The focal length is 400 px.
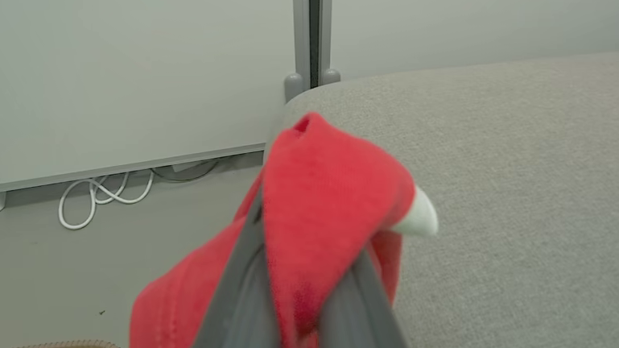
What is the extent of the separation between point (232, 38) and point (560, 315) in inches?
25.88

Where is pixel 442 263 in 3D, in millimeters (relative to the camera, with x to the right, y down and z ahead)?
(94, 63, 286)

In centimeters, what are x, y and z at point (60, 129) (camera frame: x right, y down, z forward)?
(-49.0, -8.7, 75.3)

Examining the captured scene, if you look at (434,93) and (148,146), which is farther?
(148,146)

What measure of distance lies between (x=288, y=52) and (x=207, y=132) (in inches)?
9.65

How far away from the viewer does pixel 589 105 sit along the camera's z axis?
429 millimetres

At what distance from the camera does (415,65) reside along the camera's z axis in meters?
0.851

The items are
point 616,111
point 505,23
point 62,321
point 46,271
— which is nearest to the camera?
point 616,111

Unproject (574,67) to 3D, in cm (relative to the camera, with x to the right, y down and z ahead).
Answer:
(36.6, -14.7, 53.1)

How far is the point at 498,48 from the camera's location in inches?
34.14

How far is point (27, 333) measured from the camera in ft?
2.085

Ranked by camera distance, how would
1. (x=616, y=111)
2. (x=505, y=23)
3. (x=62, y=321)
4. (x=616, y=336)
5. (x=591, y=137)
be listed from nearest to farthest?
(x=616, y=336) < (x=591, y=137) < (x=616, y=111) < (x=62, y=321) < (x=505, y=23)

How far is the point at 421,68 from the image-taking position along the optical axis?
85.8 centimetres

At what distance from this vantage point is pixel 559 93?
45.7cm

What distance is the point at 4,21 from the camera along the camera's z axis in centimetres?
61.0

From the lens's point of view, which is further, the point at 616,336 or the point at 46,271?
the point at 46,271

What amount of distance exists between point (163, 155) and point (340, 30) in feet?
1.505

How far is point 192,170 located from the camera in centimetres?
94.3

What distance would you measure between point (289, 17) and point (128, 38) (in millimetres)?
294

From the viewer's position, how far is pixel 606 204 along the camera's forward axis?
0.315 metres

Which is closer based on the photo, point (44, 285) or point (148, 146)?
point (44, 285)

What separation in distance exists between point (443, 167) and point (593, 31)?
0.833 metres

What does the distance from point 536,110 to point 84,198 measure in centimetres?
88.4
